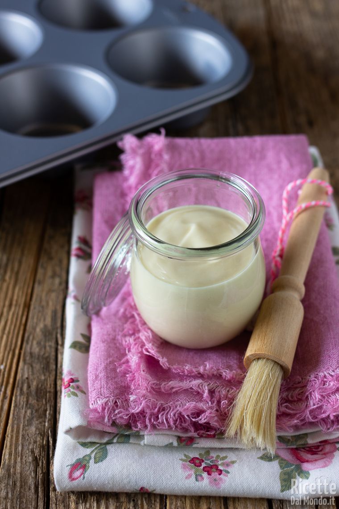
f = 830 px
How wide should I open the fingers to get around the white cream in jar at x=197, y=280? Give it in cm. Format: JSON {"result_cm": 6}
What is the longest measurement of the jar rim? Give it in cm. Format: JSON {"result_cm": 6}
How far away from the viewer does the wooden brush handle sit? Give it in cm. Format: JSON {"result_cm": 39}
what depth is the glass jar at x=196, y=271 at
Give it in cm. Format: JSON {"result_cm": 36}
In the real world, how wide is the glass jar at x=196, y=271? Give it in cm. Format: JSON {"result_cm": 7}
